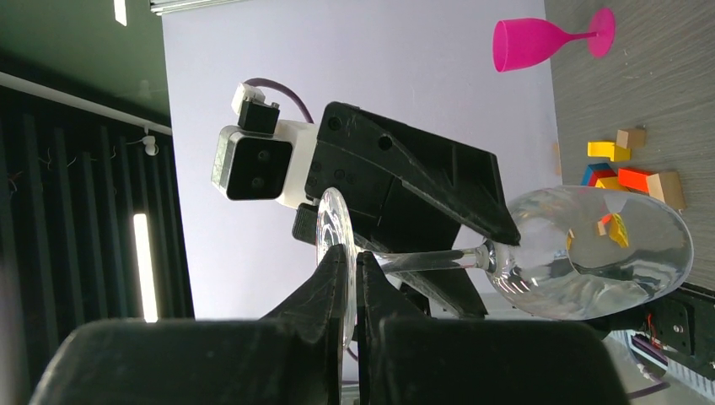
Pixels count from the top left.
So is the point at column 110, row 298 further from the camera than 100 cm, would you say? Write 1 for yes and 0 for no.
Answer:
1
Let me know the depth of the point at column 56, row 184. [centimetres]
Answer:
168.9 cm
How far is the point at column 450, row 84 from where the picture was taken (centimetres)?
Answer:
87.9 cm
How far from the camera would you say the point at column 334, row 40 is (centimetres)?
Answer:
89.3 cm
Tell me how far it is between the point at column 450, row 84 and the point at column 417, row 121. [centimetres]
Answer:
11.8 cm
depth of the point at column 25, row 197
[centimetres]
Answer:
155.1 cm
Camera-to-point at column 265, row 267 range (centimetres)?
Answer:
92.3 cm
